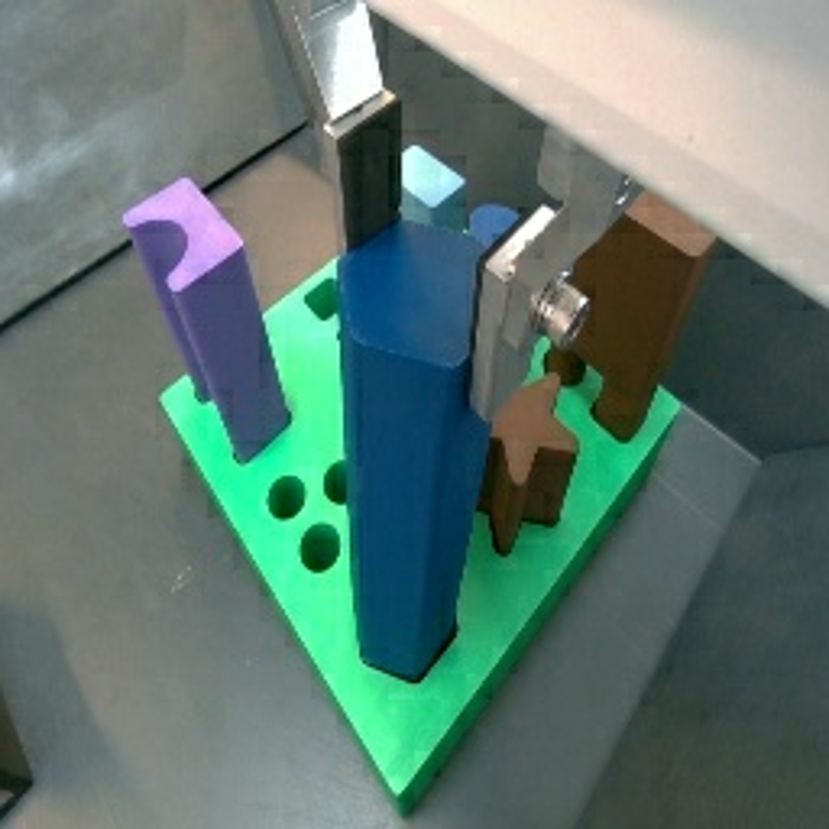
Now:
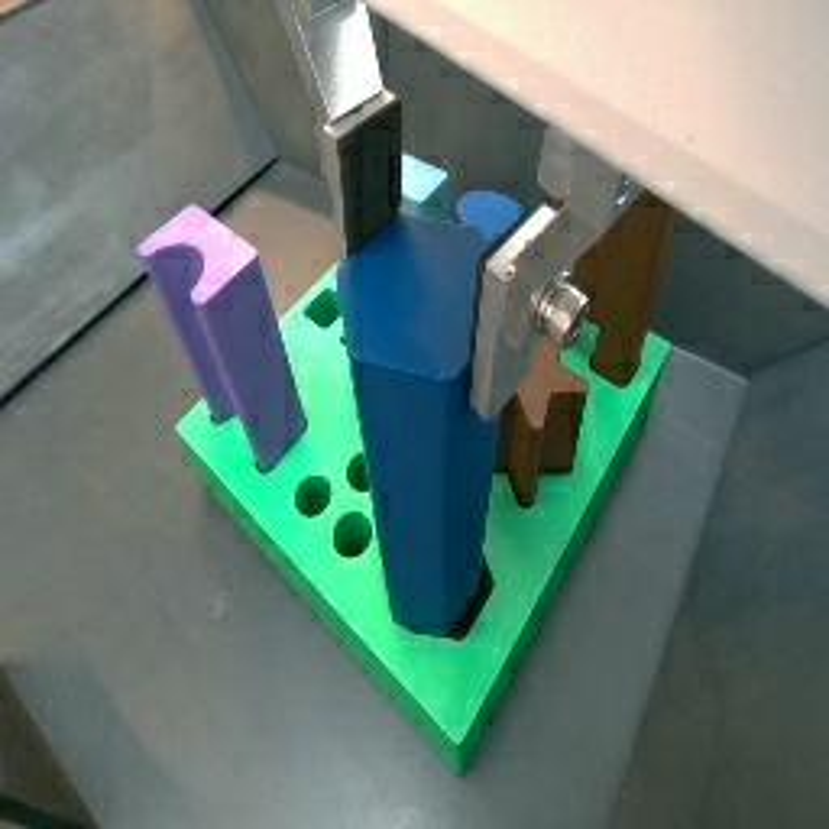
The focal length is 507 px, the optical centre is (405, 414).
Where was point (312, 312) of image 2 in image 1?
[312, 300]
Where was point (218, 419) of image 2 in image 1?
[201, 397]
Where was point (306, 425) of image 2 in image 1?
[289, 420]
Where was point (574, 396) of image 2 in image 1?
[563, 454]
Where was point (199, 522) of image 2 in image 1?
[176, 490]
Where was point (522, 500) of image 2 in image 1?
[500, 548]
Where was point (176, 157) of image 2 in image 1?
[203, 106]
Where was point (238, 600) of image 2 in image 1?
[202, 579]
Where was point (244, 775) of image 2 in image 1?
[183, 761]
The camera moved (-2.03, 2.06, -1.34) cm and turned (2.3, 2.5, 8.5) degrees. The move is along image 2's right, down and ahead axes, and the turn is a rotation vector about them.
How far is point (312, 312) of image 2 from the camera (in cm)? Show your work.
Match in image 1: (312, 300)
Lens distortion: small, but non-square pixels can throw off triangulation
Depth by eye ≈ 37.1 cm
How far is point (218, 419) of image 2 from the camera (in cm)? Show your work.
Match in image 1: (201, 397)
Lens distortion: small
Without the rotation = (201, 397) rotated by (-2.3, -2.5, -8.5) degrees = (176, 450)
Disparity in x = 176 − 218 = -42 px
Pixels from centre = 176 − 405 = -229 px
Depth = (focal length × move right − pixels from centre × move ahead) ÷ disparity = (507 × (-2.03) − (-229) × (-1.34)) ÷ (-42) = (-1029.21 − 306.86) ÷ (-42) = -1336.07 ÷ (-42) = 31.8 cm
